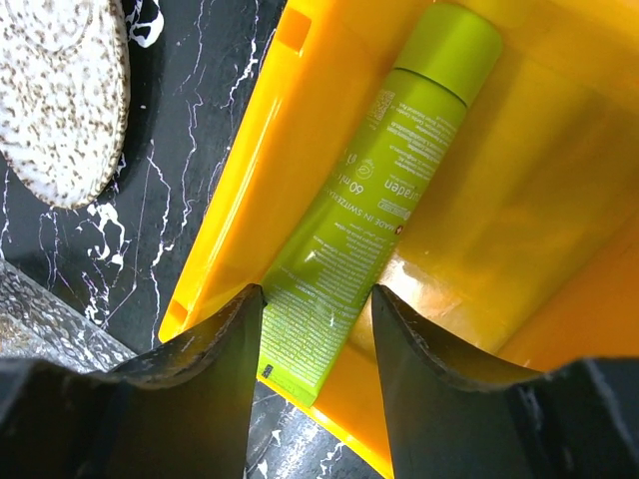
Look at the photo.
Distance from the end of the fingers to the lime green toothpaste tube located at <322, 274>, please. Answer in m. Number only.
0.011

